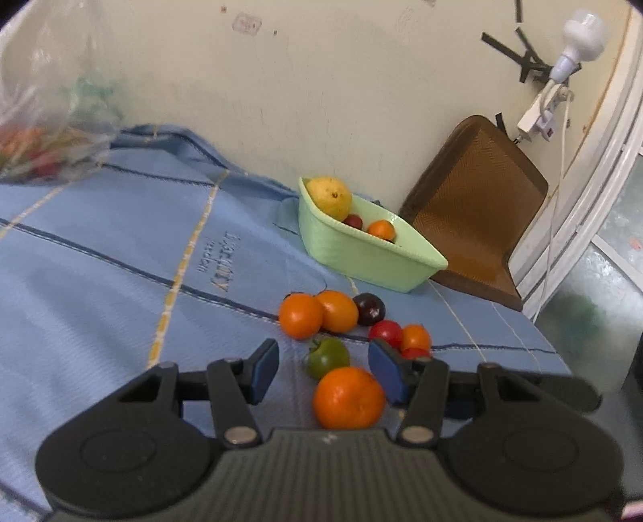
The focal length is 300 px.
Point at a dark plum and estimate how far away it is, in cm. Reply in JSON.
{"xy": [370, 309], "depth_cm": 23.3}
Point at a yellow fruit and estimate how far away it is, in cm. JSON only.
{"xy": [330, 197], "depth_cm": 34.9}
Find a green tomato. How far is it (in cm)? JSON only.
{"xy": [328, 357], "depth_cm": 17.0}
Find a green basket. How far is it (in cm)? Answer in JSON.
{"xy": [362, 261], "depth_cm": 29.0}
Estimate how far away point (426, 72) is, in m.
0.357
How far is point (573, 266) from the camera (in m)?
0.532
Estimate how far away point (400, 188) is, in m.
0.478
